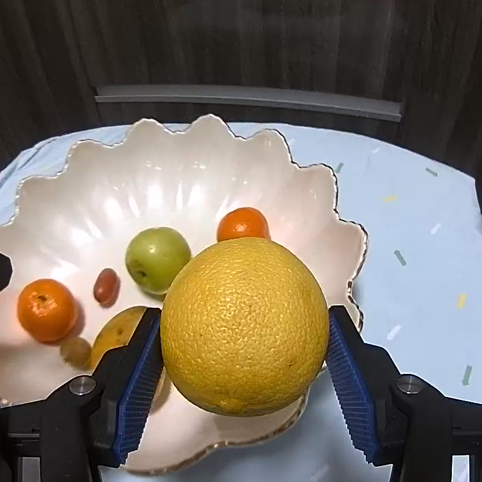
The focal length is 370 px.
Pulling the white scalloped bowl at (73, 225) to centre it in the picture: is the trailing edge its right or left side?
[A] left
[B] right
Answer:
[A] left
Panning which way, right or left, would be a mistake if you want the light blue cloth at (427, 290) centred in the shot?
[A] right
[B] left
Answer:
[B] left
